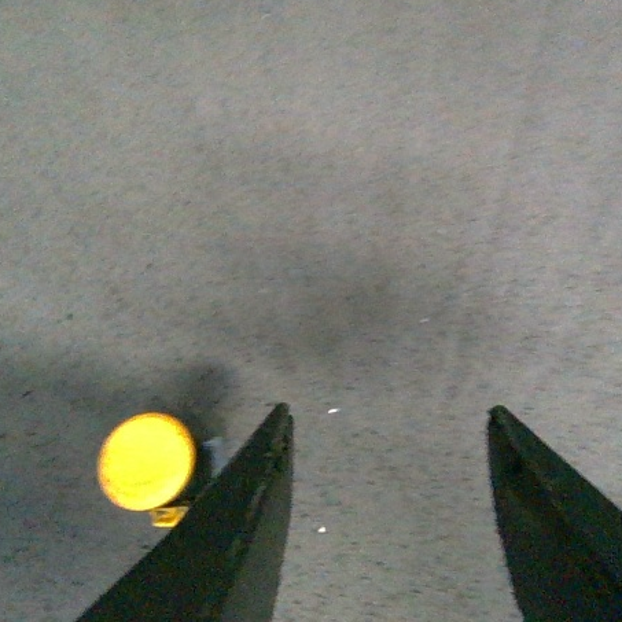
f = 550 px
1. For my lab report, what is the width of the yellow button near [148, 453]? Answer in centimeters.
3.9 cm
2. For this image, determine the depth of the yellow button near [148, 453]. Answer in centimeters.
21.7 cm
